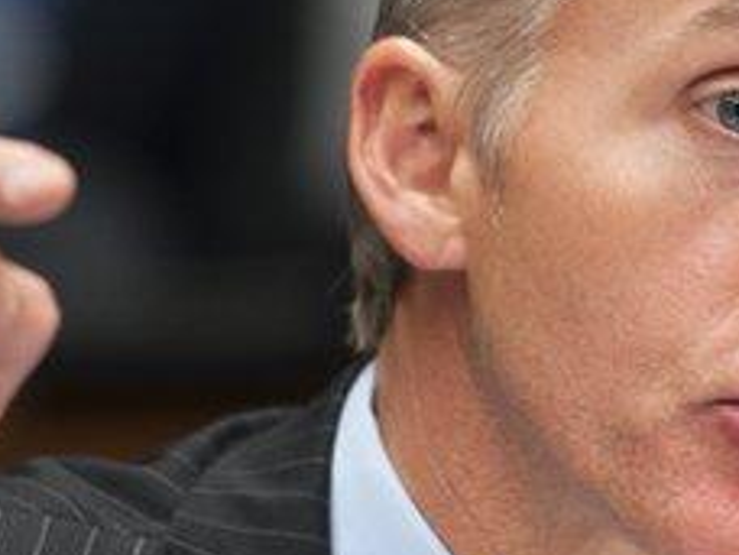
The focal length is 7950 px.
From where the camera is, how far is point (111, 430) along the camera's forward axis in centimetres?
888

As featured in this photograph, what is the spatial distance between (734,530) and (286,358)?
445 centimetres

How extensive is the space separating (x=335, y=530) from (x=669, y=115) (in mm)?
494

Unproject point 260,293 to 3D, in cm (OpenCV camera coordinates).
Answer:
(-13, 2, 972)

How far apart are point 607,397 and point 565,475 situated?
14cm

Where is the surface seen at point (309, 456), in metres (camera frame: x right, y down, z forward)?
(-0.04, 0.12, 5.49)

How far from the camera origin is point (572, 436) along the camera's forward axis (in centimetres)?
510

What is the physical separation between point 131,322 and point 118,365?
0.81 ft

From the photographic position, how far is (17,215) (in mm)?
4093

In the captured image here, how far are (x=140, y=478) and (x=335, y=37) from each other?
6443 millimetres

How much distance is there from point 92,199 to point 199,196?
905mm

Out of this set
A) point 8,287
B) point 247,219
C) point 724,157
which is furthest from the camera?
point 247,219

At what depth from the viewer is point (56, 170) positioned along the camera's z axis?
406 centimetres

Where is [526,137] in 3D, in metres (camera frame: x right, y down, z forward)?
(0.10, -0.09, 5.16)

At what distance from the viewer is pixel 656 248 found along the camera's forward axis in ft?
16.4

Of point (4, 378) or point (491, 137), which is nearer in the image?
point (4, 378)

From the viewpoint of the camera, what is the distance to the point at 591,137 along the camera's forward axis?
5.08 metres

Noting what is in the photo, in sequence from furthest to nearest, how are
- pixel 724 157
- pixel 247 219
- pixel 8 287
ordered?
pixel 247 219
pixel 724 157
pixel 8 287

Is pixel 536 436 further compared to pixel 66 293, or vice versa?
pixel 66 293

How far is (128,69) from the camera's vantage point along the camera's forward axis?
38.0 feet

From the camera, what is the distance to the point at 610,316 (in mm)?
5030

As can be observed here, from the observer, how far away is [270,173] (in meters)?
11.4

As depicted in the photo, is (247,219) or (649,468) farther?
(247,219)
